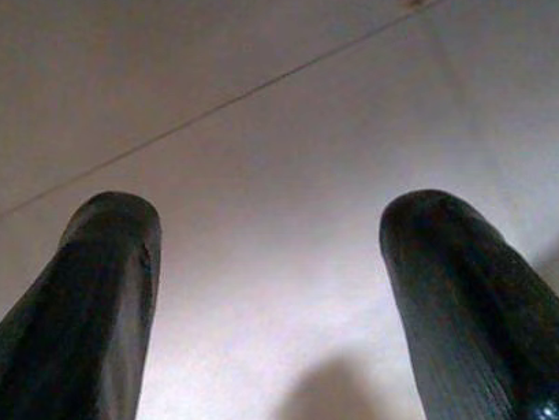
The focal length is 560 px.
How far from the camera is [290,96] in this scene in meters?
0.644

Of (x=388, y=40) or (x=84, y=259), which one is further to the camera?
(x=388, y=40)

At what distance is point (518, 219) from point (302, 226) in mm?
231

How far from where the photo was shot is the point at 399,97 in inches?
24.84

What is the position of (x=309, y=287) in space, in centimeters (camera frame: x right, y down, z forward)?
(3.3, 8.9, 65.0)

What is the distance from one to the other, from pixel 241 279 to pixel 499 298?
597 millimetres

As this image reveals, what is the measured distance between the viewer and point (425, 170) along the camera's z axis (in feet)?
2.074

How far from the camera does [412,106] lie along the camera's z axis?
2.068 feet

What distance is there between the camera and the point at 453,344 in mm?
75

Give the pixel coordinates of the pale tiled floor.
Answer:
(207, 71)

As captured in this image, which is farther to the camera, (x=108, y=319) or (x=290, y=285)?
(x=290, y=285)

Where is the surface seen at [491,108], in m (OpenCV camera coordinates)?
(0.227, -0.109, 0.621)

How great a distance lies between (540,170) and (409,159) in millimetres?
135

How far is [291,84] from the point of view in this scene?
64.3 cm

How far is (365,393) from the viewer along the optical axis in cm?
64.8

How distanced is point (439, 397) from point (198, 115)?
23.87 inches

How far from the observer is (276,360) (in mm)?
658
